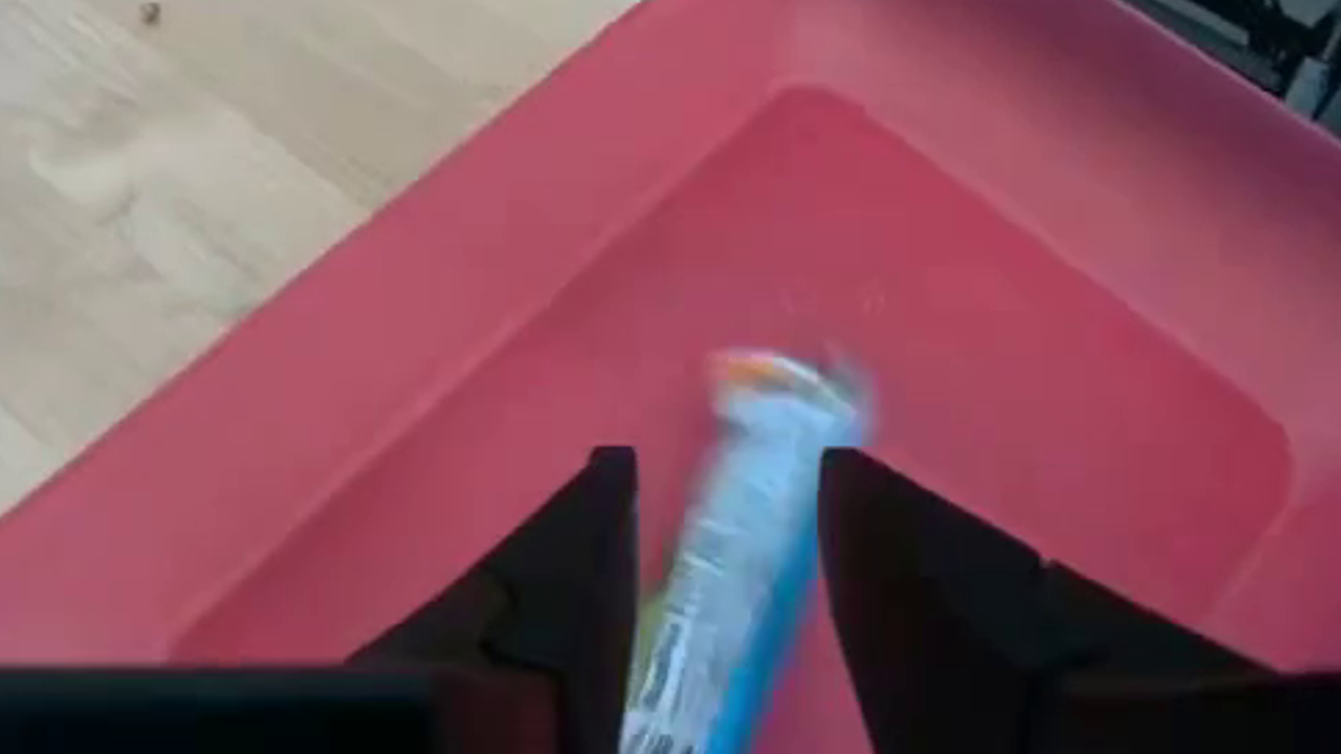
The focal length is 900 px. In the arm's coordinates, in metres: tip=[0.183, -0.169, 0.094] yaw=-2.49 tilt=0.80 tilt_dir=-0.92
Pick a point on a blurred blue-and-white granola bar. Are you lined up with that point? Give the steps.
Blurred blue-and-white granola bar: pixel (738, 516)
Where the gripper would land, going straight down: (693, 582)
Gap right in the image ≈ 0.009 m
Gap up in the image ≈ 0.012 m
Image right, in the arm's axes = (cos(yaw), sin(yaw)) = (cos(-2.49), sin(-2.49)) = (-0.795, -0.606)
Image up, in the arm's axes = (-sin(yaw), cos(yaw)) = (0.606, -0.795)
Move = gap right × image right + gap up × image up = 0.009 × (-0.795, -0.606) + 0.012 × (0.606, -0.795) = (0.000, -0.015) m
New position = tip + move = (0.183, -0.169) + (0.000, -0.015) = (0.183, -0.184) m
Distance to move = √(0.000² + (-0.015)²) = 0.015 m
Lined up (within 0.02 m)? 0.015 < 0.02, so yes
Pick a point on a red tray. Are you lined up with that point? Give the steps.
Red tray: pixel (1057, 353)
Where the gripper would land, going straight down: (693, 582)
Gap right in the image ≈ 0.097 m
Gap up in the image ≈ 0.063 m
Image right, in the arm's axes = (cos(yaw), sin(yaw)) = (cos(-2.49), sin(-2.49)) = (-0.795, -0.606)
Image up, in the arm's axes = (-sin(yaw), cos(yaw)) = (0.606, -0.795)
Move = gap right × image right + gap up × image up = 0.097 × (-0.795, -0.606) + 0.063 × (0.606, -0.795) = (-0.039, -0.109) m
New position = tip + move = (0.183, -0.169) + (-0.039, -0.109) = (0.144, -0.278) m
Distance to move = √((-0.039)² + (-0.109)²) = 0.116 m
Lined up (within 0.02 m)? 0.116 ≥ 0.02, so no
